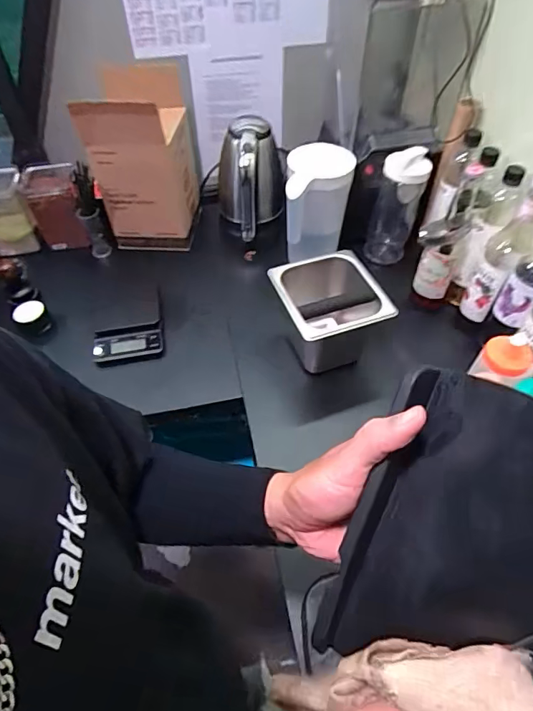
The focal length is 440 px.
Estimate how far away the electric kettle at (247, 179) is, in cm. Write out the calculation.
Endpoints: (250, 114), (250, 244)
Physical span ≈ 28.0 cm
Span in the image = 244 − 114 = 130 px
Distance = focal length × physical span ÷ span in the image = 440 × 28.0 ÷ 130 = 94.8 cm
